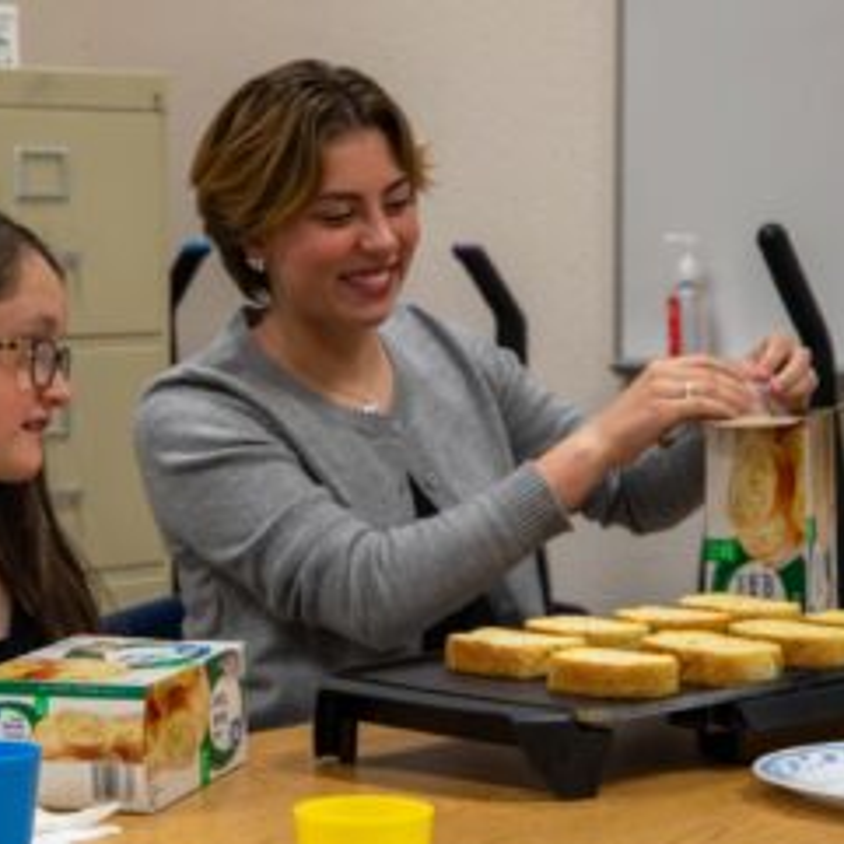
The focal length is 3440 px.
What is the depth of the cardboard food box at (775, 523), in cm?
314.7
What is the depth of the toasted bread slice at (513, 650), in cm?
296.2
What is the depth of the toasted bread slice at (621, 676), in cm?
283.9
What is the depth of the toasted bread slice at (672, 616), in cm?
306.6
